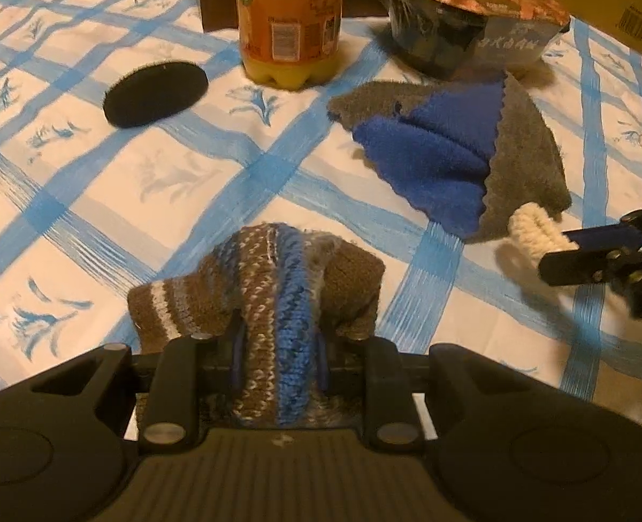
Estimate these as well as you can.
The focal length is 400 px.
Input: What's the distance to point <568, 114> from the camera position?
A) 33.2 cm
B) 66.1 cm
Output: A
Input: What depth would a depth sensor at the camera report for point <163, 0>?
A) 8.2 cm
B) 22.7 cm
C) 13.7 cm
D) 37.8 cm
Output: D
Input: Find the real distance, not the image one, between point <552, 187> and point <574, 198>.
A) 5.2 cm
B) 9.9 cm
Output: A
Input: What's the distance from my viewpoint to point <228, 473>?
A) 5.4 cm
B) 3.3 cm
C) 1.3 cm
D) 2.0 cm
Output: A
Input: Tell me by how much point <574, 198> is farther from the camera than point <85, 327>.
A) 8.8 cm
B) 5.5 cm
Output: A
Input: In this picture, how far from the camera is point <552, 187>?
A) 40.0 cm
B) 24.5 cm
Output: B
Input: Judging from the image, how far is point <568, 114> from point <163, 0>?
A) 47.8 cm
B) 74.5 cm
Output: A
